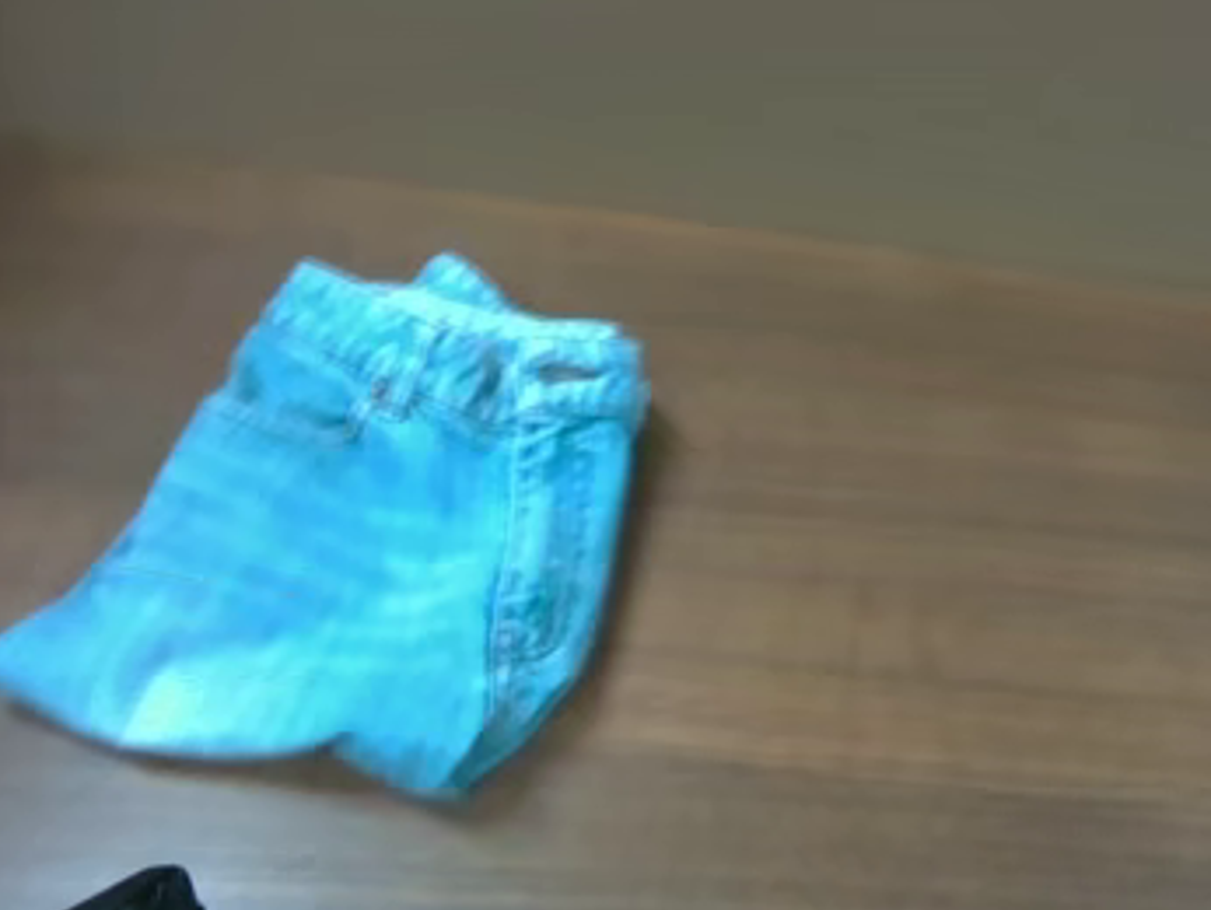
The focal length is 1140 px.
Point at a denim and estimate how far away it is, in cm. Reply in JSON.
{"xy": [337, 596], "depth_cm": 50.8}
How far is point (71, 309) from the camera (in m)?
0.627
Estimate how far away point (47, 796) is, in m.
0.461
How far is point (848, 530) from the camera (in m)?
0.599
